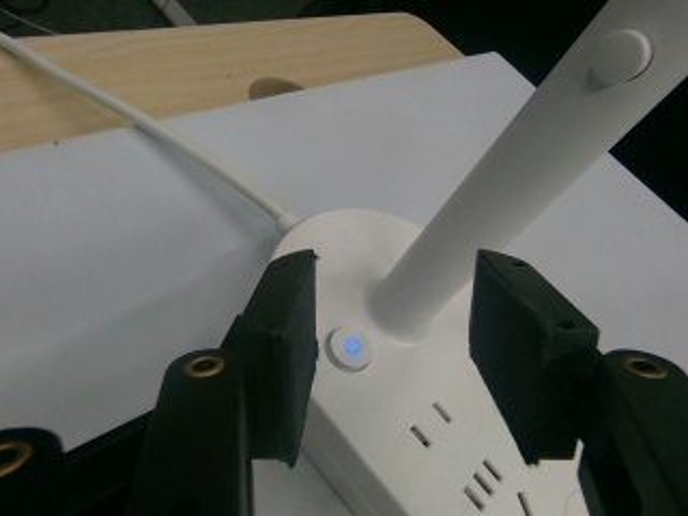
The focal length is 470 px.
### Please report the distance between the lens and the round button near (351,347). Answer in mm.
Around 155 mm.

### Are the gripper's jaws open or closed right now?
The gripper is open.

### Estimate the distance from the camera to the point at (639,203). Answer in mm.
Around 377 mm.

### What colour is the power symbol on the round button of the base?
Blue

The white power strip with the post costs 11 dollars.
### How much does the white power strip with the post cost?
It costs 11 dollars.

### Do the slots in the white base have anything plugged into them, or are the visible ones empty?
The visible slots are empty.

### Is the point at (448,115) more than 700 mm from where the picture was taken?
Nope.

### Can you tell me whether the stem near (456,248) or the point at (588,63) is closer to the camera?
The point at (588,63).

